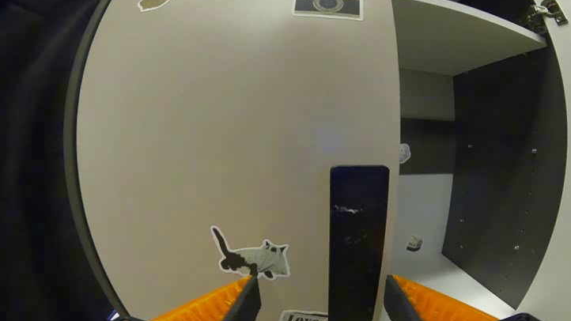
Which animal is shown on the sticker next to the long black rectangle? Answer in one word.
Cat
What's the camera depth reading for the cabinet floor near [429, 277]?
approximately 35.9 cm
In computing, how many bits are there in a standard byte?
Eight bits
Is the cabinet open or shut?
Open
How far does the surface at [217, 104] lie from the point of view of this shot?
approximately 14.8 cm
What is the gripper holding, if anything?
The gripper is not holding anything.
